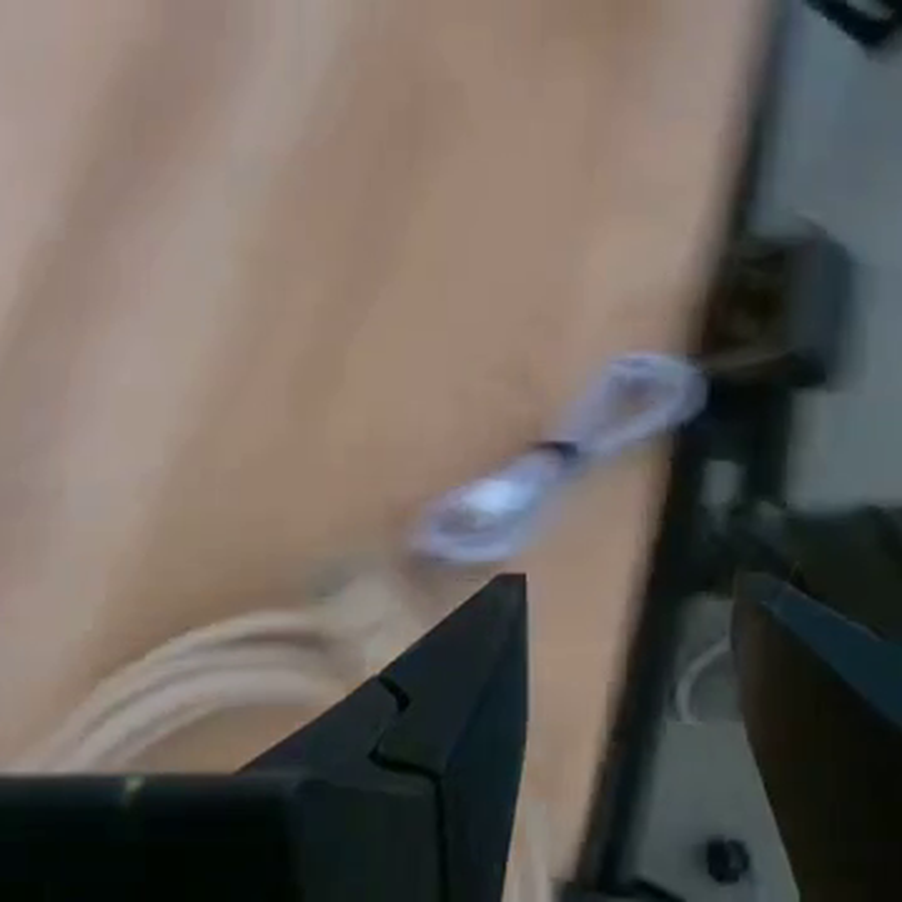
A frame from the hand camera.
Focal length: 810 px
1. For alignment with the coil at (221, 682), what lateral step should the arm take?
left by 9.2 centimeters
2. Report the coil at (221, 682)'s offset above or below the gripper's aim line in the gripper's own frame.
down by 6.4 centimeters
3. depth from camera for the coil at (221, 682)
about 19.9 centimeters
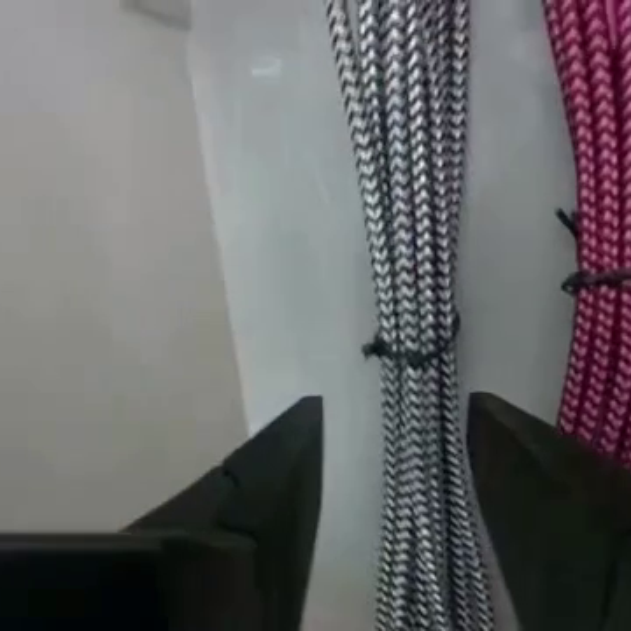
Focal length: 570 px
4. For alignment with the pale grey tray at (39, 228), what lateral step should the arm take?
left by 6.5 centimeters
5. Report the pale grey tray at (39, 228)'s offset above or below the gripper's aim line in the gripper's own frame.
up by 3.5 centimeters
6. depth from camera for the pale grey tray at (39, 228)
about 10.1 centimeters
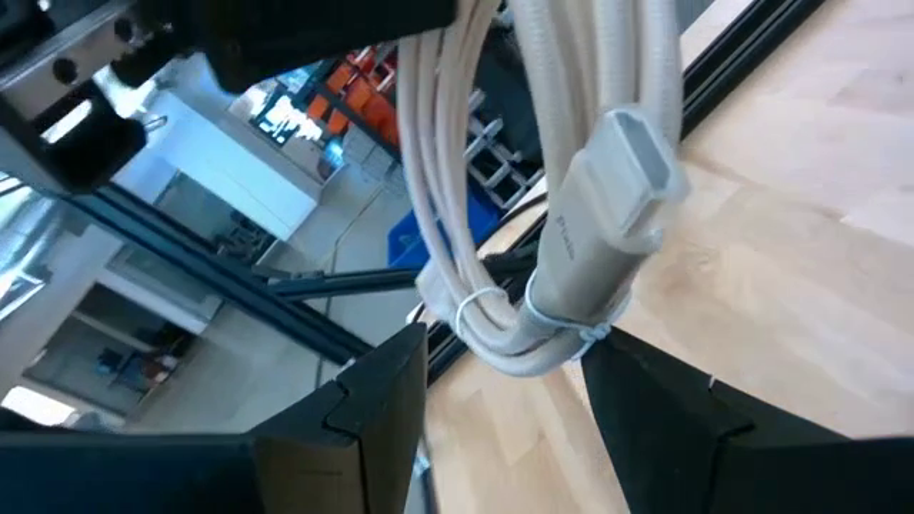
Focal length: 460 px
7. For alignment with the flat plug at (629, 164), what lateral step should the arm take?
right by 1.5 centimeters
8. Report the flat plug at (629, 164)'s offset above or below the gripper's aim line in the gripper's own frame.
up by 4.5 centimeters
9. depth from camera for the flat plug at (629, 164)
about 6.9 centimeters
